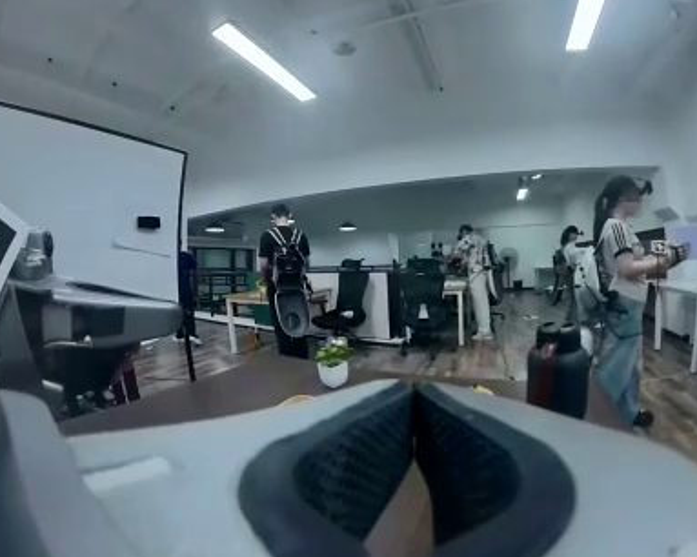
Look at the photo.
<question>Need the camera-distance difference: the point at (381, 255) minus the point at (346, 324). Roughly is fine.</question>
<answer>In this image, the point at (381, 255) is behind the point at (346, 324) by roughly 2.4 m.</answer>
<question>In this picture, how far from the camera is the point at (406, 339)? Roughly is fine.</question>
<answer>The camera's distance to the point at (406, 339) comes out to 3.5 m.</answer>
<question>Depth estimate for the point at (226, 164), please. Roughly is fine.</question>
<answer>The camera depth at the point at (226, 164) is 4.9 m.</answer>
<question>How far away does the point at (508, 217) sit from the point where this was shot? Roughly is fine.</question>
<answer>The point at (508, 217) appears at a camera distance of 4.6 m.</answer>
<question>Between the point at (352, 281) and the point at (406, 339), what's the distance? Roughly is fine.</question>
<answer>Measured in 3D, the distance from the point at (352, 281) to the point at (406, 339) is 1.0 m.</answer>
